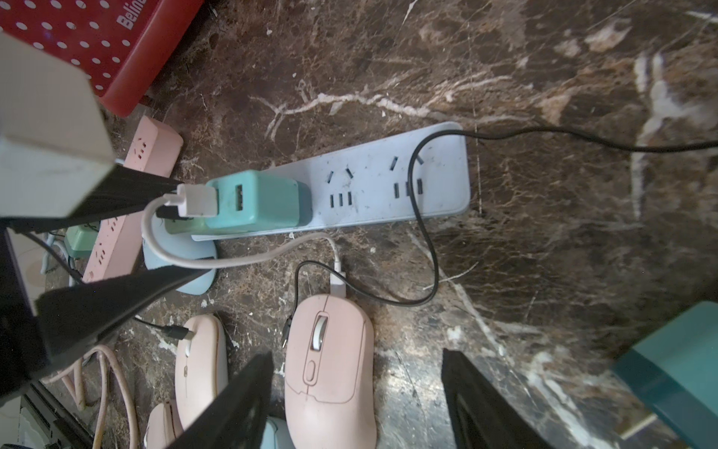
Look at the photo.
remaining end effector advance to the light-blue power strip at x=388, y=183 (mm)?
74 millimetres along the approach axis.
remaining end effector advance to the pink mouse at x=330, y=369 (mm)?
34 millimetres along the approach axis.
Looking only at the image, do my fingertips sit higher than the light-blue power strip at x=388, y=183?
No.
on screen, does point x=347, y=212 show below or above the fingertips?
In the image, point x=347, y=212 is above the fingertips.
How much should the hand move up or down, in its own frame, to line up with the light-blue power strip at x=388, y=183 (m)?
Go 0.043 metres up.
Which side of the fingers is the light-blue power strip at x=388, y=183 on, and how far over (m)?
0.016 metres right, roughly.
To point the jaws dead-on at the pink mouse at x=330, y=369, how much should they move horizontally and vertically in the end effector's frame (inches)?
It's 0.7 inches left and 2.0 inches down in the gripper's frame.
